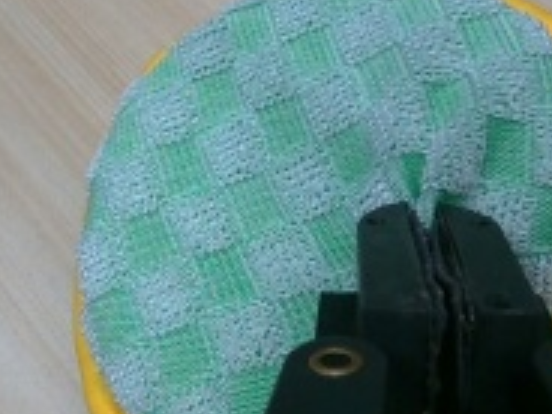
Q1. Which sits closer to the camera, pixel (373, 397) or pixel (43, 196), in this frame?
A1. pixel (373, 397)

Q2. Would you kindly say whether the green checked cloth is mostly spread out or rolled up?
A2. The cloth is mostly spread out.

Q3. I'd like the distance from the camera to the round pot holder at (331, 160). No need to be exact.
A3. approximately 10 centimeters

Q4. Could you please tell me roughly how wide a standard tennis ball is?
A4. About 6.7 centimetres

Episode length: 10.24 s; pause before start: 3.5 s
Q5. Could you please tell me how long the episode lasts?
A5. The episode lasts 10.24 s.

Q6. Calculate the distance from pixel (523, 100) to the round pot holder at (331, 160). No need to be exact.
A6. approximately 3 centimeters

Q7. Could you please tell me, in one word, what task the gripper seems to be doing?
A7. Grasping

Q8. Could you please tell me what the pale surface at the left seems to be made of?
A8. It seems to be made of wood or a wood-look material.

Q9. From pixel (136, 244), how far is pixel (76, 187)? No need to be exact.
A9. approximately 13 centimeters

